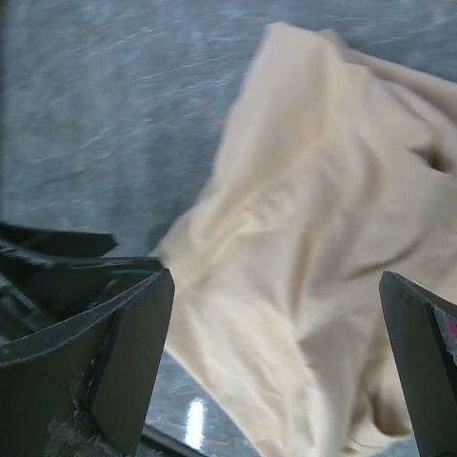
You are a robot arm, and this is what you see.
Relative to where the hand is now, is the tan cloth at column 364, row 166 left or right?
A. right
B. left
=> A
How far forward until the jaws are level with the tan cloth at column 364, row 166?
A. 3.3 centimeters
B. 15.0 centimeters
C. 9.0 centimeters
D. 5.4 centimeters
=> C
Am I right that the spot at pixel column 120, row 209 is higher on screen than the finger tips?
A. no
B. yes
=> B
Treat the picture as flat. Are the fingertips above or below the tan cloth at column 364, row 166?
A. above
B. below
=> B
